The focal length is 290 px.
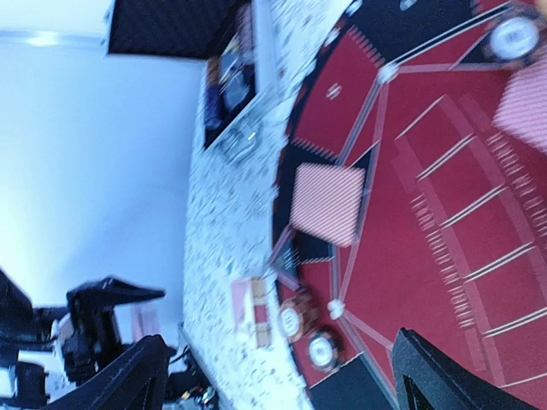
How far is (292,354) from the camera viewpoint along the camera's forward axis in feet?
0.954

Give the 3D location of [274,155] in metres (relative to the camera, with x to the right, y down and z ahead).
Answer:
(-0.001, -0.059, 0.351)

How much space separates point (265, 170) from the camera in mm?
368

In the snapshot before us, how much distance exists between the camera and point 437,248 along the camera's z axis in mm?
167

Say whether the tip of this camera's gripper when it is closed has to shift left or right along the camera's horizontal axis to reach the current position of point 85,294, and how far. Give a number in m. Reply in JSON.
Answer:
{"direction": "left", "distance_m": 0.188}

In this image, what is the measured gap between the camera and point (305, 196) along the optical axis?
29.0 centimetres

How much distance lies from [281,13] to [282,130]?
0.612ft

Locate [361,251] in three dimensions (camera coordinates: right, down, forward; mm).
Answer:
(69, 38, 223)

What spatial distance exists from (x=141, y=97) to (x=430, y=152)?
0.691 m

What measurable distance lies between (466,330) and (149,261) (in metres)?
0.724

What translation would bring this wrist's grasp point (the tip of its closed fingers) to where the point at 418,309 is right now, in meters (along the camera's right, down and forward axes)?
(0.096, 0.020, 0.081)

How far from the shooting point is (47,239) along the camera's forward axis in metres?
0.561

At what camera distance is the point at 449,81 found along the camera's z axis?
0.523ft

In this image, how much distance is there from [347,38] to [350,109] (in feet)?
0.251

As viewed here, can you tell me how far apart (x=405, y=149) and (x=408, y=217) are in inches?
1.92

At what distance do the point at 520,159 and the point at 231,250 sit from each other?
1.294 ft

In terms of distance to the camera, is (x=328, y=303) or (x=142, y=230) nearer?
(x=328, y=303)

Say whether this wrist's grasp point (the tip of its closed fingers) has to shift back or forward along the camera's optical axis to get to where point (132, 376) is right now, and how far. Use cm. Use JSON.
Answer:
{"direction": "back", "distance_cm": 2.5}

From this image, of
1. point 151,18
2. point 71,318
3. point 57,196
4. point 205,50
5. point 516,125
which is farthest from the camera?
point 57,196

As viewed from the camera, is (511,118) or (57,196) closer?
(511,118)

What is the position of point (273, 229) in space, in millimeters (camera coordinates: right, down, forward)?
(-2, 30, 340)

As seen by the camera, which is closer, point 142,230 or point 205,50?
point 205,50

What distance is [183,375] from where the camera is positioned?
1.755 ft

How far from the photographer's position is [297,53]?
1.053 feet

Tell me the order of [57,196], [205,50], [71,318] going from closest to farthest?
[71,318]
[205,50]
[57,196]

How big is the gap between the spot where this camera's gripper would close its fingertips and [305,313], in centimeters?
16.8

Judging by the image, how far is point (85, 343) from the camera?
0.189 m
